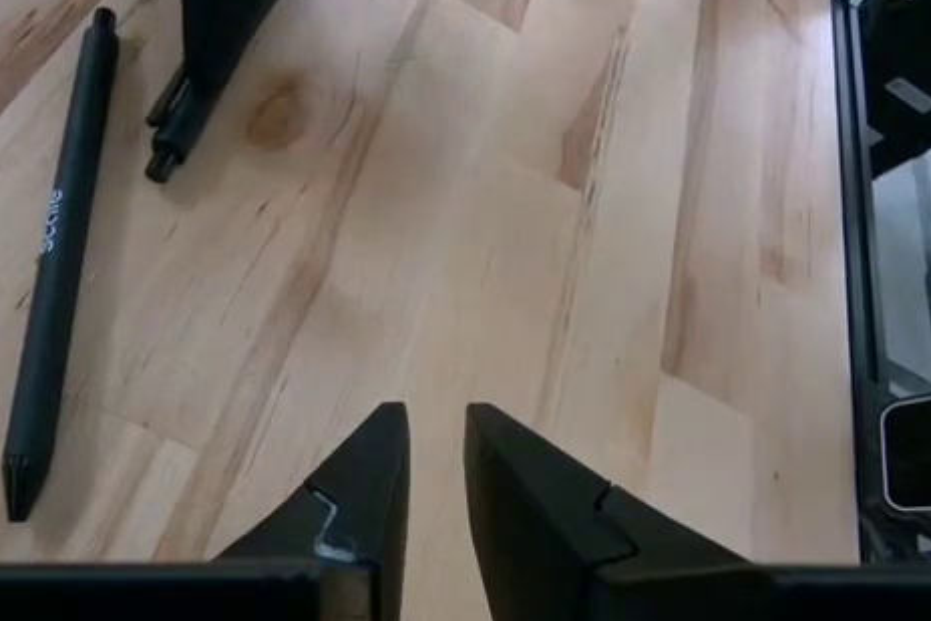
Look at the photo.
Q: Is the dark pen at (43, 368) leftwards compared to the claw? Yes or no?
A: yes
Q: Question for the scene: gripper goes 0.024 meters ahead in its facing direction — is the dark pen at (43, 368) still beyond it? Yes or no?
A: yes
